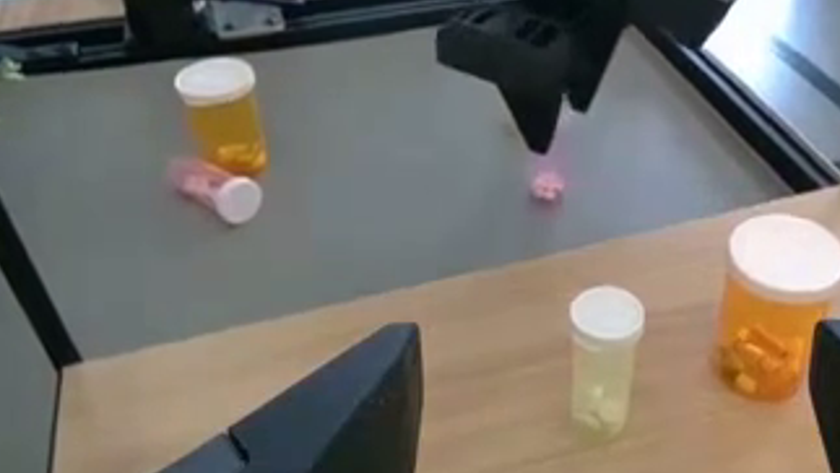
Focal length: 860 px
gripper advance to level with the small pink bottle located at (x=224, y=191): 38.1 centimetres
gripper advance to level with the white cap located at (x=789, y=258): 19.7 centimetres
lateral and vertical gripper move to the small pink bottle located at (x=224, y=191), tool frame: 20.3 centimetres left, 10.2 centimetres down
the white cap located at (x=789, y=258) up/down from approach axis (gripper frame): 6.7 centimetres down
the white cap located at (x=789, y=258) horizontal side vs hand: right
